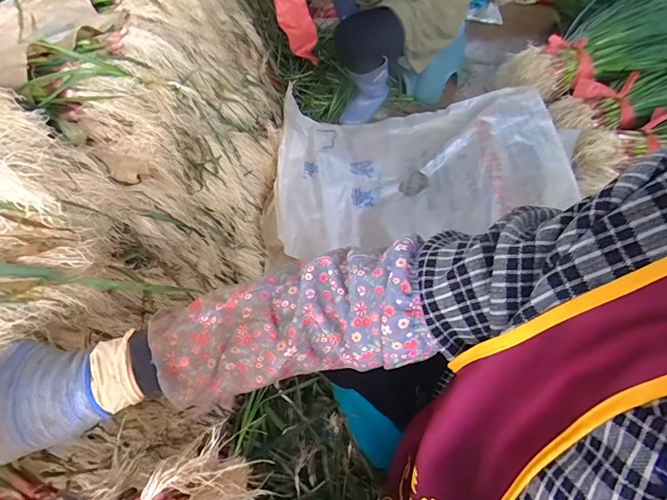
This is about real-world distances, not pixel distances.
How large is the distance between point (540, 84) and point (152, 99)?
1208 mm

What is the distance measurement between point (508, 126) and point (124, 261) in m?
1.105

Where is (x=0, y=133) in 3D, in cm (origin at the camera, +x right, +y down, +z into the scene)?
(-39.2, -13.8, 45.7)

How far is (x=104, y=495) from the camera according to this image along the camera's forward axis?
1.002 feet

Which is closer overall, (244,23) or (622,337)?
(622,337)

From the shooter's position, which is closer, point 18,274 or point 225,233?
point 18,274

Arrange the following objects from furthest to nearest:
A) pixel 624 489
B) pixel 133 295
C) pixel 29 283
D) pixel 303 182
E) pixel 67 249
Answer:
pixel 303 182 > pixel 133 295 > pixel 67 249 > pixel 29 283 > pixel 624 489

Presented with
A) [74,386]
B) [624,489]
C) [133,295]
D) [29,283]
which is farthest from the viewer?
[133,295]

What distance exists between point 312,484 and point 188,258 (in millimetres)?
478

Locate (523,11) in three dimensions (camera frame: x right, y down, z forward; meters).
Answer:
(0.936, -1.177, 1.914)

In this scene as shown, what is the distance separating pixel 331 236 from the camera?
1087 millimetres

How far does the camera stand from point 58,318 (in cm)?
41.0

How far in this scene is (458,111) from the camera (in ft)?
4.221

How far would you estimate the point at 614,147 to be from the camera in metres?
1.042

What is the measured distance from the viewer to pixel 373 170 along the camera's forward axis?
122.0 centimetres

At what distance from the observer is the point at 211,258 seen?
76.2 cm

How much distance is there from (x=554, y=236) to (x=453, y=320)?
3.34 inches

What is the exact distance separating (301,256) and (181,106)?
0.445 metres

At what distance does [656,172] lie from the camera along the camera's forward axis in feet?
0.646

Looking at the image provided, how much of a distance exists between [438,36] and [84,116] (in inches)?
39.22

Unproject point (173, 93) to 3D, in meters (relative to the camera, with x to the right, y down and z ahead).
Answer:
(-0.307, -0.299, 0.743)

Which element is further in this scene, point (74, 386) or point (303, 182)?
point (303, 182)

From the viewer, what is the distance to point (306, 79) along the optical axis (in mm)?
1488
